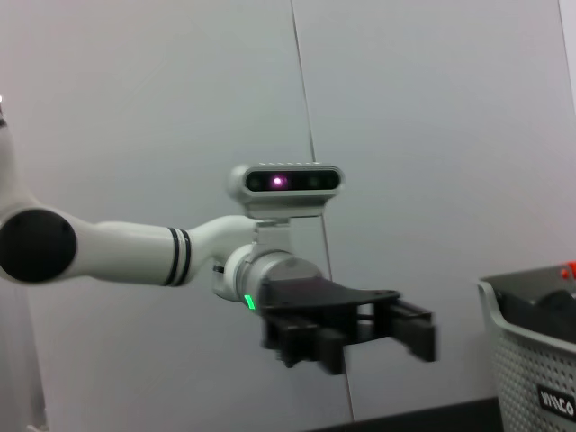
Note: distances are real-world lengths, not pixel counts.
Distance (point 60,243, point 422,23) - 60 cm
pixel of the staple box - Staple box not visible
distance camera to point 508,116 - 82 cm
